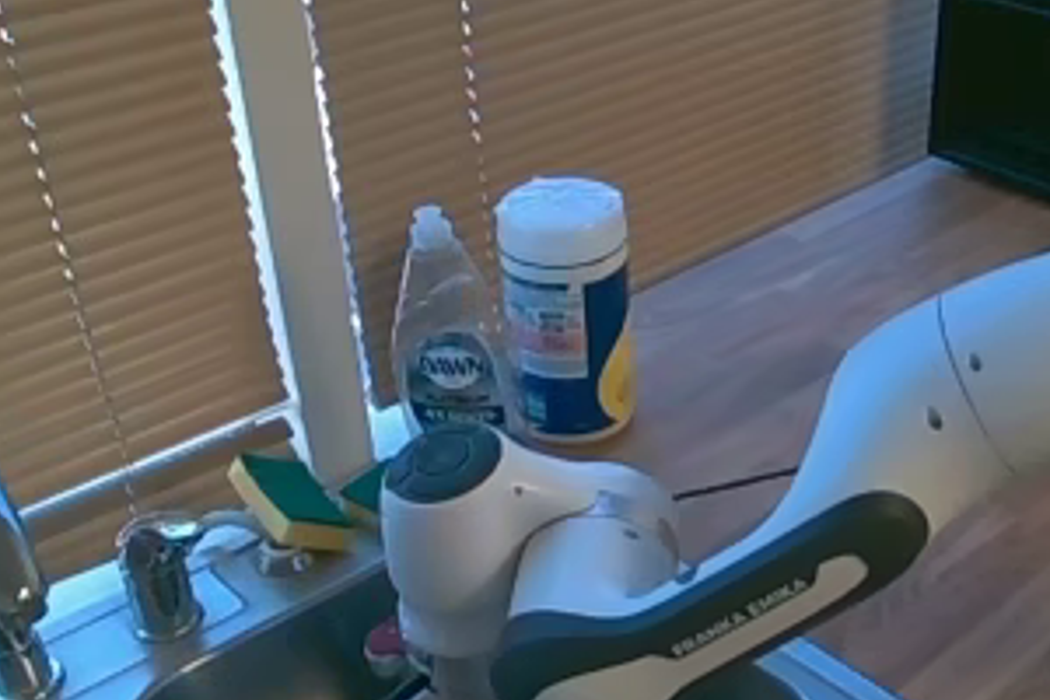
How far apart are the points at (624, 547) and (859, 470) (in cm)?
16.1
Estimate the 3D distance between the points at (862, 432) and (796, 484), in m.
0.045
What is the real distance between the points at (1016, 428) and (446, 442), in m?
0.329
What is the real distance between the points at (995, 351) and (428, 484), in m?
0.326
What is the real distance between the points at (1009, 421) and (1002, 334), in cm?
4.4
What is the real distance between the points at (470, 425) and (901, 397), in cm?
26.5
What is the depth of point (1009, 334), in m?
0.711
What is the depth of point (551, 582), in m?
0.790
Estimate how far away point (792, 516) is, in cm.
73.2
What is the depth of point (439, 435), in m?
0.836
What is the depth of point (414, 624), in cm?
87.2
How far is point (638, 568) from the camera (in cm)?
80.8
